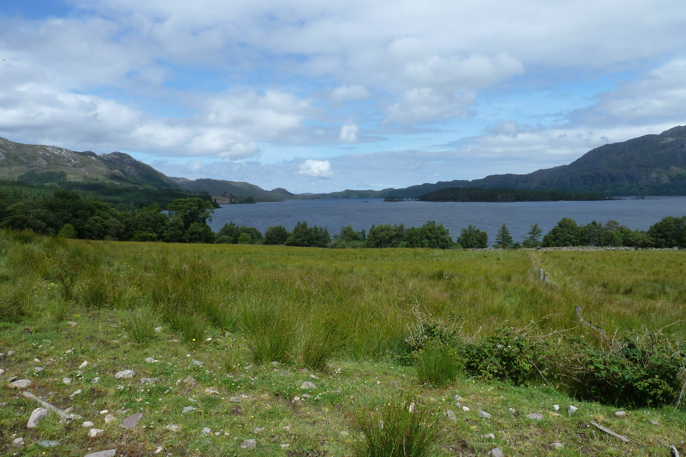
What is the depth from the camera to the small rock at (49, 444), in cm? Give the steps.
Edges: (38, 444), (60, 442)
Actual size parallel to the image plane ≈ 16.6 cm
Apparent size = sqrt((60 - 38)^2 + (444 - 442)^2) = 22 px
Focal length ≈ 330 px
Depth = focal length * actual size / apparent size = 330 * 16.6 / 22 = 249.0 cm
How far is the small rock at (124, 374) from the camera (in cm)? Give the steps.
Edges: (115, 375), (134, 372)
Actual size parallel to the image plane ≈ 21.5 cm
Apparent size = sqrt((134 - 115)^2 + (375 - 372)^2) = 19 px
Depth = focal length * actual size / apparent size = 330 * 21.5 / 19 = 373.4 cm
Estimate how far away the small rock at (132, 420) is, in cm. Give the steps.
Edges: (121, 425), (143, 416)
Actual size parallel to the image plane ≈ 20.4 cm
Apparent size = sqrt((143 - 121)^2 + (425 - 416)^2) = 24 px
Depth = focal length * actual size / apparent size = 330 * 20.4 / 24 = 280.5 cm
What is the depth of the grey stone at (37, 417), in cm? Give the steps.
Edges: (45, 408), (27, 427)
Actual size parallel to the image plane ≈ 21.6 cm
Apparent size = sqrt((45 - 27)^2 + (427 - 408)^2) = 26 px
Depth = focal length * actual size / apparent size = 330 * 21.6 / 26 = 274.2 cm
